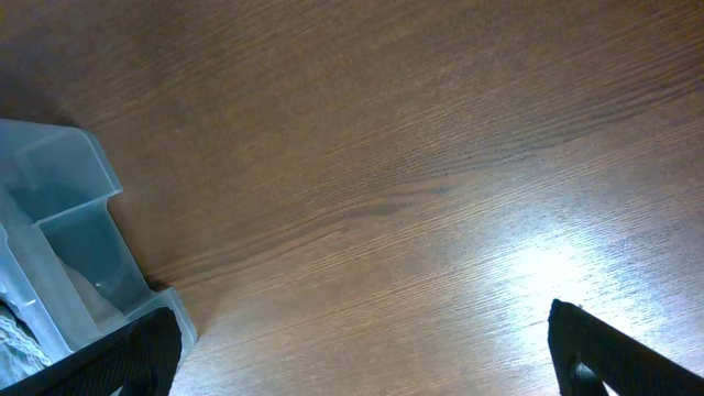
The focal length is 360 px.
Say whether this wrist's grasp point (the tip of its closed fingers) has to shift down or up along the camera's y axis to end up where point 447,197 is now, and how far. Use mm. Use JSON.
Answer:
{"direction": "up", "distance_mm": 34}

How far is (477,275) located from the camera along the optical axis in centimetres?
32.6

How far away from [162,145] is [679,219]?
0.46 metres

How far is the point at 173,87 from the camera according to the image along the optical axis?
0.31 metres

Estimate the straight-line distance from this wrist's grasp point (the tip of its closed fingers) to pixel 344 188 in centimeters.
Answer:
22.8

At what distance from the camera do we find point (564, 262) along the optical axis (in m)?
0.32

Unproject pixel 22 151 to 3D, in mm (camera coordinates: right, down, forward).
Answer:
(-247, -34, 268)

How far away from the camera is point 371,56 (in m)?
0.30

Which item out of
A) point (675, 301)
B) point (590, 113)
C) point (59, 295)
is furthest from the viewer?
point (675, 301)

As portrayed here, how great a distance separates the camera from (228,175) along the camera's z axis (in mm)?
323

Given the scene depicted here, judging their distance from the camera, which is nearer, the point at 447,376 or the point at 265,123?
the point at 265,123

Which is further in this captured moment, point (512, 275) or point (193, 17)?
point (512, 275)

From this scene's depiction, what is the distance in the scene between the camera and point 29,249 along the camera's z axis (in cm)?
21.9

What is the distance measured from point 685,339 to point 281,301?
14.79 inches

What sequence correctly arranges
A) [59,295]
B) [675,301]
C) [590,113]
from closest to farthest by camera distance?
[59,295], [590,113], [675,301]

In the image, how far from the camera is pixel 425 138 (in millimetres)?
306

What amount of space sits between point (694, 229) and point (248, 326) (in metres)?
0.41

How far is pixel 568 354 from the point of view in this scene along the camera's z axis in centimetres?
8.5

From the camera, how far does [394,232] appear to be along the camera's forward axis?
32.4cm

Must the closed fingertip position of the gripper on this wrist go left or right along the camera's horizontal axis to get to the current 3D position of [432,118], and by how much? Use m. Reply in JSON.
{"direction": "right", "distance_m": 0.072}

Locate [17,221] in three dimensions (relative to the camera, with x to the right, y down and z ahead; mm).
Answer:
(-205, 15, 218)

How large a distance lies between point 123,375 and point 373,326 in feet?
0.96

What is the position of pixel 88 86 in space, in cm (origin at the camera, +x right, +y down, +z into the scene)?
(-23.2, -9.8, 31.5)

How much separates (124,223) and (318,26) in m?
0.26

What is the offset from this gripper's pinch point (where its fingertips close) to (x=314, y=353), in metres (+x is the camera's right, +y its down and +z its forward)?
(-0.034, 0.120, 0.257)

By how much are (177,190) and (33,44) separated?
0.576 ft

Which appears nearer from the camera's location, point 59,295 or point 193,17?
point 59,295
